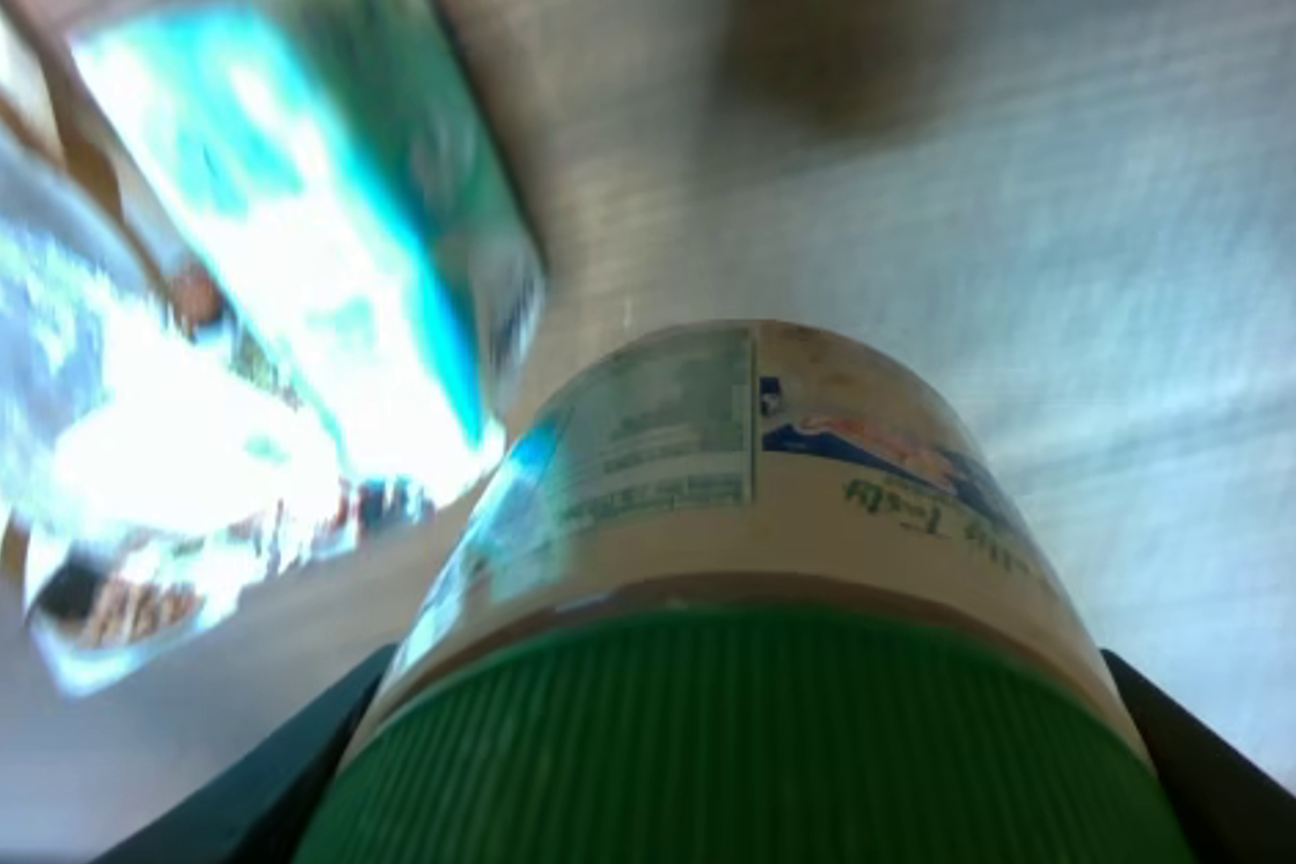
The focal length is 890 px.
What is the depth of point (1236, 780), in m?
0.065
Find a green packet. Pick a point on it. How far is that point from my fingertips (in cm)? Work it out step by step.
Where the fingertips would meet: pixel (765, 696), depth ≈ 9.5 cm
Green packet: pixel (276, 86), depth ≈ 10.9 cm
Ahead = object depth − fingertip depth = 10.9 − 9.5 = 1.4 cm
Right of the fingertips ≈ -6.1 cm
Down from the fingertips ≈ -7.0 cm
Total distance = √(ahead² + right² + down²) = √(1.4² + (-6.1)² + (-7.0)²) = 9.4 cm
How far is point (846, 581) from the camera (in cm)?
6.6
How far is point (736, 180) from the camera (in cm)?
16.1
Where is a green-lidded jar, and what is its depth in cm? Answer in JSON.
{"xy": [749, 664], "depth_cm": 5.9}
